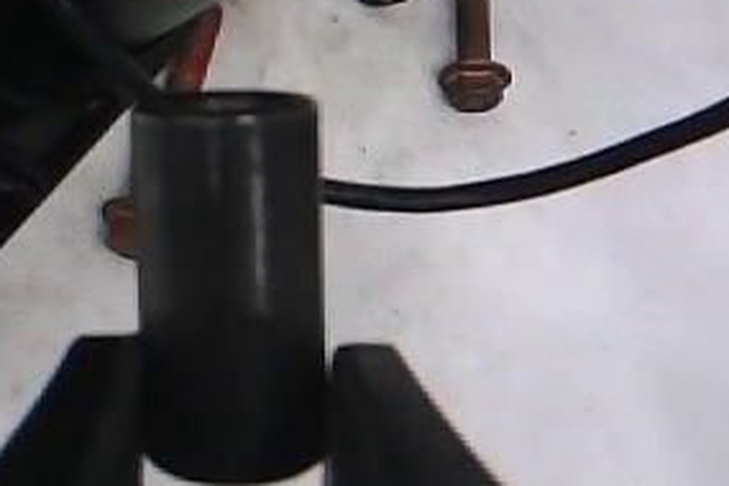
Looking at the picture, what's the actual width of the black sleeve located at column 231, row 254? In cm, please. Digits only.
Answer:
1.7
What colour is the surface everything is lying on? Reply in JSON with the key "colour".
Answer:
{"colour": "white"}
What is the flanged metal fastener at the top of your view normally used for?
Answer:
Fastening parts together
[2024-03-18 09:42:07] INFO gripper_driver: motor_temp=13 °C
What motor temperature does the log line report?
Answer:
The log reports a motor temperature of 13 °C.
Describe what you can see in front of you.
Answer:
A dark cylindrical tube sits between two black gripper fingers above a whitish surface, with a black cable and some reddish-brown metal bolts behind it.
